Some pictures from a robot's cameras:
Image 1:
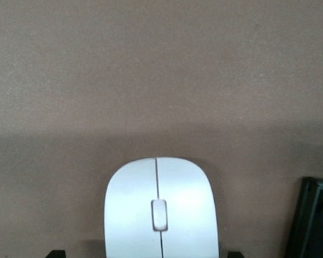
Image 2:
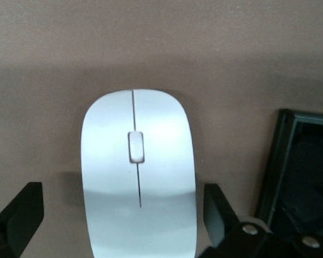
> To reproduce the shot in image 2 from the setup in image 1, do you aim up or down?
Down.
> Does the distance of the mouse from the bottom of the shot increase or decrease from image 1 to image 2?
Increase.
